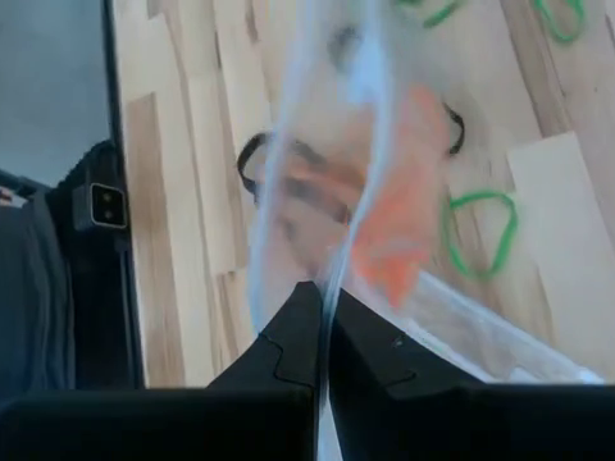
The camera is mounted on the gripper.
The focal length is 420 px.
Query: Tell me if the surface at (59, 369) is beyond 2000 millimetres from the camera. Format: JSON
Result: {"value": false}
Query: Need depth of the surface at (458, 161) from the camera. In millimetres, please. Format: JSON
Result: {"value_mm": 322}
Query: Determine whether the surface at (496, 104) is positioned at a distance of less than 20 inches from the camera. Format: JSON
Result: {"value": true}
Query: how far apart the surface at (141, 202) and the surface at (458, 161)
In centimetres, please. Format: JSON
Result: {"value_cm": 31.6}
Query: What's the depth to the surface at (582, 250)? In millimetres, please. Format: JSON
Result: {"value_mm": 286}
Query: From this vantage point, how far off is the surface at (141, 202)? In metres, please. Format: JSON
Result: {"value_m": 0.438}
